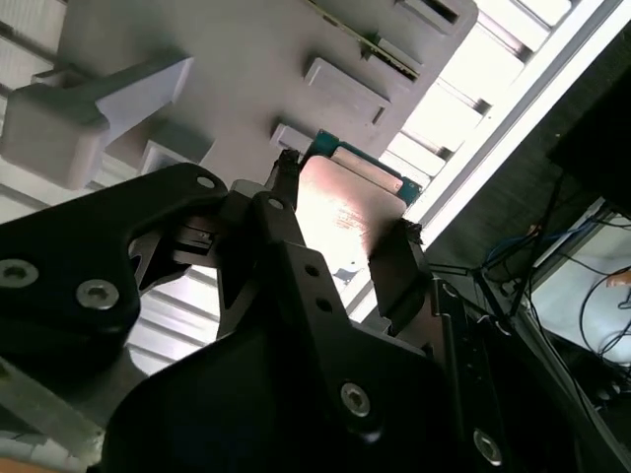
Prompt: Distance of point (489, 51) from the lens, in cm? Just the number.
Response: 25.1

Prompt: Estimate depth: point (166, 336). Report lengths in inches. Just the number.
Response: 15.3

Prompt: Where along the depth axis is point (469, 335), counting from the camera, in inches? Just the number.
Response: 3.8

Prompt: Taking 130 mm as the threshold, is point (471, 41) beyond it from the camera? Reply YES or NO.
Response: YES

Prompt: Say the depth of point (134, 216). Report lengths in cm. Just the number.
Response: 8.4

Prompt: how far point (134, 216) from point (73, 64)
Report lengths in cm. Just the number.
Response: 23.1

